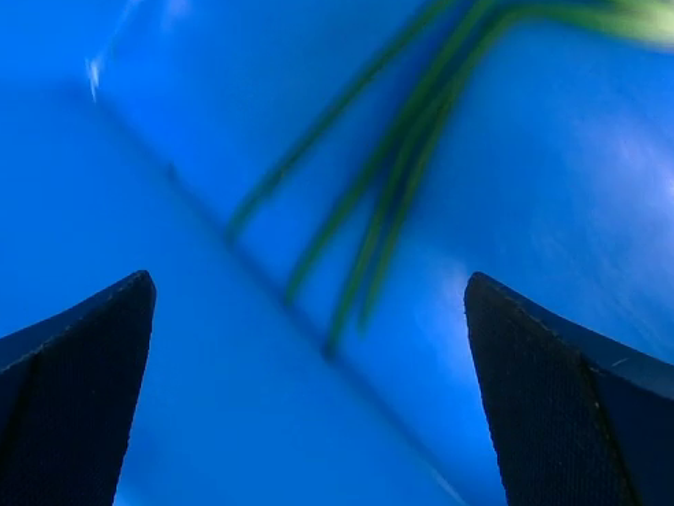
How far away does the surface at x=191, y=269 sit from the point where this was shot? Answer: about 0.251 m
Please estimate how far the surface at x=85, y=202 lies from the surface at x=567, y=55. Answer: about 0.214 m
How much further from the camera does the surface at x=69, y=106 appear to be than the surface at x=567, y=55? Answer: about 0.048 m
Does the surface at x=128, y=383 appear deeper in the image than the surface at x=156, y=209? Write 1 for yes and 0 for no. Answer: 0
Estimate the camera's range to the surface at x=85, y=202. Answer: about 0.239 m
